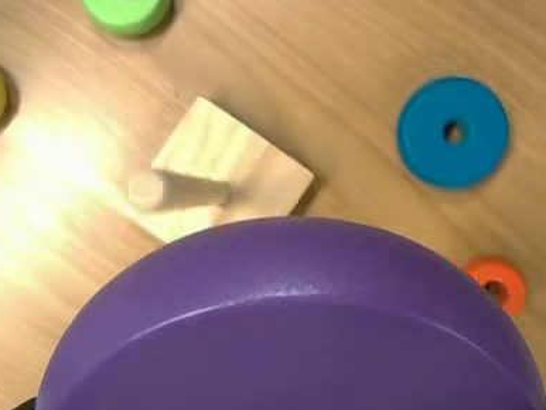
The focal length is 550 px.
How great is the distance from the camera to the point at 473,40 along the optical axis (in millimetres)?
342

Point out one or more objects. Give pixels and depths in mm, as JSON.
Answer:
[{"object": "peg", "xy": [178, 191], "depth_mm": 220}]

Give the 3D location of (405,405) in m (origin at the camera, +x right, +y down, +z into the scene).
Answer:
(0.019, 0.028, 0.075)

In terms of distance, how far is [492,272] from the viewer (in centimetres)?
32.3

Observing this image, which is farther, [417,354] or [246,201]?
[246,201]

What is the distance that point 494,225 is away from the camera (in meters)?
0.343

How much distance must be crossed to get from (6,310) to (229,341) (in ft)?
1.070

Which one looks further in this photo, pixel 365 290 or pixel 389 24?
pixel 389 24

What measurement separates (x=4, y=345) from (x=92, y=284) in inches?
2.71

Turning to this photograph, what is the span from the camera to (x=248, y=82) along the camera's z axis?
345 mm

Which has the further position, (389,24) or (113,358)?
(389,24)

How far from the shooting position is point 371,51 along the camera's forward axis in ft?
1.126

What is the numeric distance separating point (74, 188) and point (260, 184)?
4.67 inches

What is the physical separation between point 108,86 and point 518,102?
25.6cm

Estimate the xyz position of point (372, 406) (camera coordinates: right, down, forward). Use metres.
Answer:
(0.014, 0.028, 0.075)

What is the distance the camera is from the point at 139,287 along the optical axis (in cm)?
7.7

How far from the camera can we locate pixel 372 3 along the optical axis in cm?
34.3

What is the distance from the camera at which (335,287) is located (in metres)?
0.069
